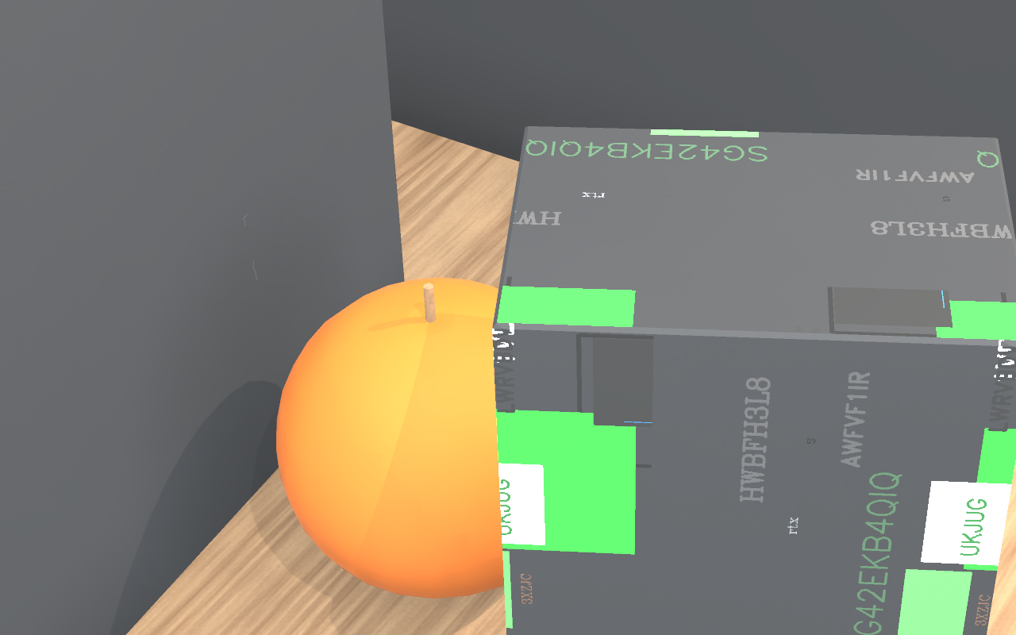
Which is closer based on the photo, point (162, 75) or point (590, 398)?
point (590, 398)

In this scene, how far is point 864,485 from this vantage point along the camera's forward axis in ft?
1.189

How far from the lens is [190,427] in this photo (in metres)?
0.515

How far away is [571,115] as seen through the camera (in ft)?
2.218

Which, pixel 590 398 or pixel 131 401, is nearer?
pixel 590 398

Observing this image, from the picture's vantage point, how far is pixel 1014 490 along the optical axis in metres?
0.546

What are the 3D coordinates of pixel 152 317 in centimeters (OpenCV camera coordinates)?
(-8.6, 0.0, 48.5)

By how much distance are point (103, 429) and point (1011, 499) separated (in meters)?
0.244

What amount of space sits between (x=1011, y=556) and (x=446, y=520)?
156 mm

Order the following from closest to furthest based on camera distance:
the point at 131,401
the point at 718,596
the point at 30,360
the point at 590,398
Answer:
the point at 590,398, the point at 718,596, the point at 30,360, the point at 131,401

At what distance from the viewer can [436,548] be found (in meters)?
0.480

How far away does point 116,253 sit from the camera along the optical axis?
18.29 inches

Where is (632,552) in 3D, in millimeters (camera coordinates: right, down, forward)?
(23, 44, 378)

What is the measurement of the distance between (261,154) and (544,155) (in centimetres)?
14.0

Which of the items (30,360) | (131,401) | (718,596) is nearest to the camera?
(718,596)

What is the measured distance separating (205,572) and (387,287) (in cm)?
9.3

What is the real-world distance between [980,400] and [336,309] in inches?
10.12

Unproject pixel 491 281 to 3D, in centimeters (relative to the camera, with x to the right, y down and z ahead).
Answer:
(-0.5, -1.1, 62.9)

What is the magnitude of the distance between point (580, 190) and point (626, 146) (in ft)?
0.057

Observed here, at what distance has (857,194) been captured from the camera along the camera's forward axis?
37.5 centimetres

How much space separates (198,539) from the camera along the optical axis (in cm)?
53.4

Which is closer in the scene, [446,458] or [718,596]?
[718,596]

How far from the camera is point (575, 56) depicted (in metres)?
0.661
